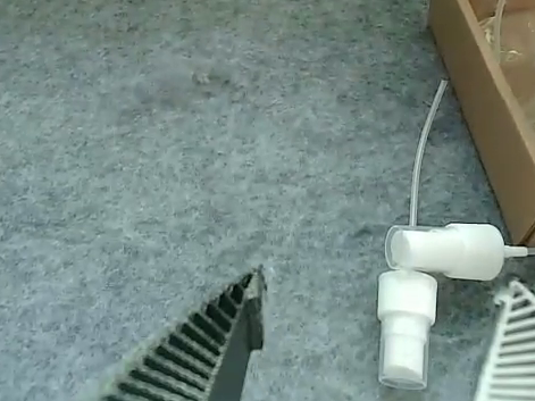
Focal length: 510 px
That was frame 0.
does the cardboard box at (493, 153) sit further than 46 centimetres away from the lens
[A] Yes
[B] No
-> B
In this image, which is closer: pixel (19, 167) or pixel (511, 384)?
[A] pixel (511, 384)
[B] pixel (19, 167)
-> A
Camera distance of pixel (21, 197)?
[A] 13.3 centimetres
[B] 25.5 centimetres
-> B
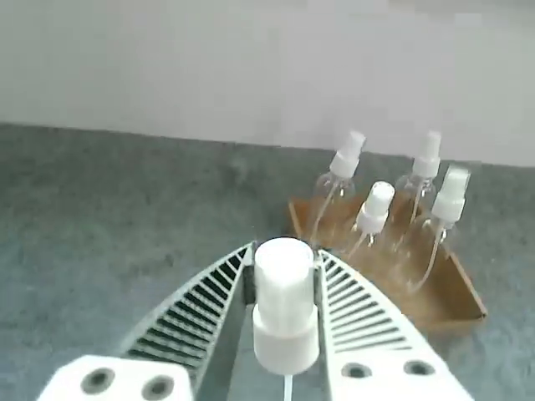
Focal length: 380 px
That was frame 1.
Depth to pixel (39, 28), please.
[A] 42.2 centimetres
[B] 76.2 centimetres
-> A
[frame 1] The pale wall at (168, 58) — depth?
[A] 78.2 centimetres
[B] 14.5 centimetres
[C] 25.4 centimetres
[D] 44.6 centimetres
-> D
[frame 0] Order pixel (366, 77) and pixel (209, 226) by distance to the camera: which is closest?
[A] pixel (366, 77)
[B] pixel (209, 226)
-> B
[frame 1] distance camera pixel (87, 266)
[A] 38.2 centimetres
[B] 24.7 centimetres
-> A
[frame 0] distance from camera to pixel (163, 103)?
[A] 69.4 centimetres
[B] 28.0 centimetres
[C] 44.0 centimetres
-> B
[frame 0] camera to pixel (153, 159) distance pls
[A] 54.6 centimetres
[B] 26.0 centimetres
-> B
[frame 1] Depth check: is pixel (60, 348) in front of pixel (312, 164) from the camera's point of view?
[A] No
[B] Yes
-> B
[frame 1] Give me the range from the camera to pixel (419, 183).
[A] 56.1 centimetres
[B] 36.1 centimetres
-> B
